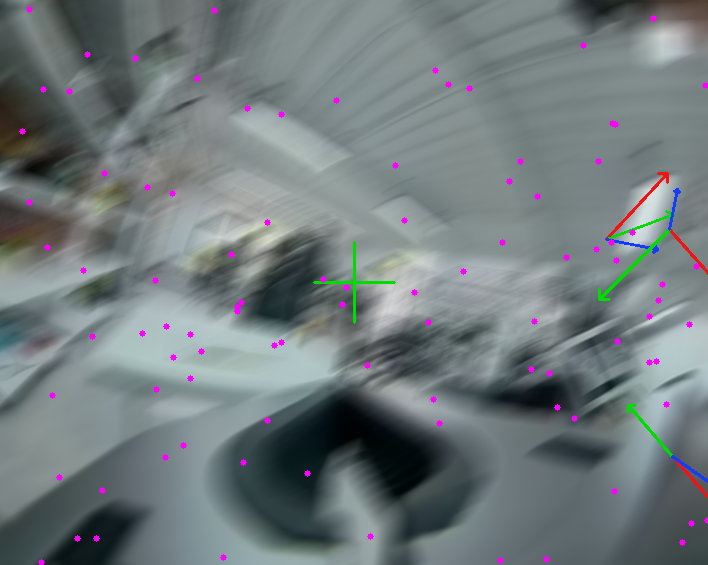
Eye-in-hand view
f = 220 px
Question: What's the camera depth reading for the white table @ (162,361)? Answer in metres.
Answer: 0.40

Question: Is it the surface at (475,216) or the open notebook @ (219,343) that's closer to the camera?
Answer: open notebook @ (219,343)

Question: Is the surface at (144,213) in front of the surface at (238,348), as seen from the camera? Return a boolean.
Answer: False

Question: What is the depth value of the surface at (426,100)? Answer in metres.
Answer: 1.60

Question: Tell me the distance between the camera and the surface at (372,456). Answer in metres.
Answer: 0.08

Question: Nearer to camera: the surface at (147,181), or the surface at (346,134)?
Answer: surface at (147,181)

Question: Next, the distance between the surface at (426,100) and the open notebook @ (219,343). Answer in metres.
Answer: 2.35

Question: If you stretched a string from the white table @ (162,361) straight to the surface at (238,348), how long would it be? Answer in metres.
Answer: 0.27

